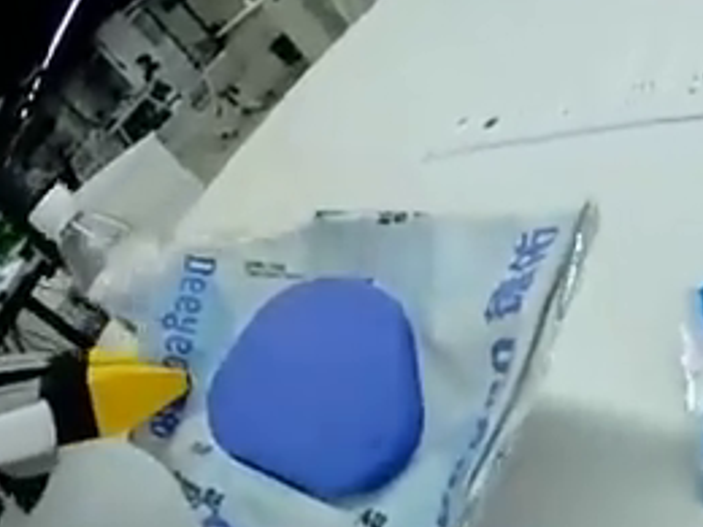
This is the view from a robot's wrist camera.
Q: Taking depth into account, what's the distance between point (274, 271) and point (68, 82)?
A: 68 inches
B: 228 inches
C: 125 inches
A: B
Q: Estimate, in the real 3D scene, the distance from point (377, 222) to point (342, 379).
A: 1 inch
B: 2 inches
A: B
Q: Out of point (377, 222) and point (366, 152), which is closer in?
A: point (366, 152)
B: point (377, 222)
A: B
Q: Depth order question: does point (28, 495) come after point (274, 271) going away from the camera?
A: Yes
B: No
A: A
